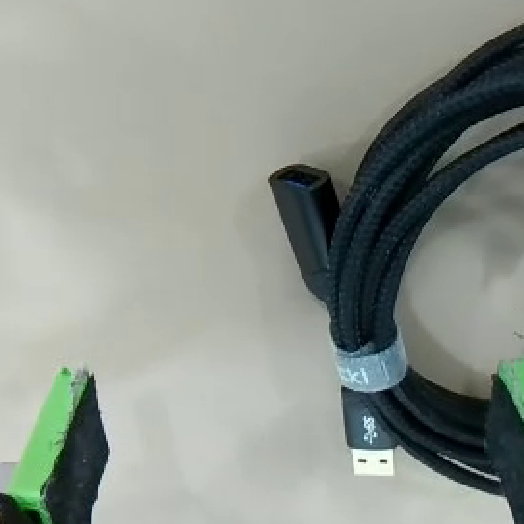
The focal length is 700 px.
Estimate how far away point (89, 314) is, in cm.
18.2
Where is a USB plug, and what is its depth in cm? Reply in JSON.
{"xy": [370, 453], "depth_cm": 18.8}
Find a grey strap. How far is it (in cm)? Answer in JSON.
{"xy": [363, 368], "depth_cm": 16.1}
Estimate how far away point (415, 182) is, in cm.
15.2
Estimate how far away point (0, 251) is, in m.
0.176
